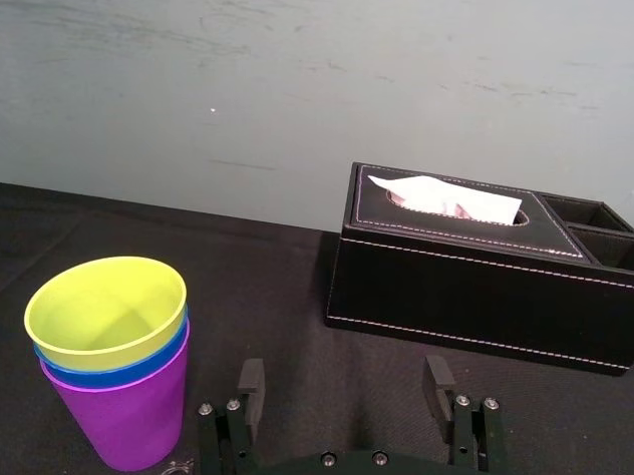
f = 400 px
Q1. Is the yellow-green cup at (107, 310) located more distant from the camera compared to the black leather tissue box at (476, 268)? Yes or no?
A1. no

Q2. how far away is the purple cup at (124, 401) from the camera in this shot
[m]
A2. Close to 0.168 m.

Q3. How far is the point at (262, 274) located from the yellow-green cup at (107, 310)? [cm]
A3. Looks like 17.4 cm.

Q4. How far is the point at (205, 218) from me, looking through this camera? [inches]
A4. It's about 17.3 in away.

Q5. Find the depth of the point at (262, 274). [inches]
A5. Maybe 14.5 in.

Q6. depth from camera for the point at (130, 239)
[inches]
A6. The depth is 15.4 in.

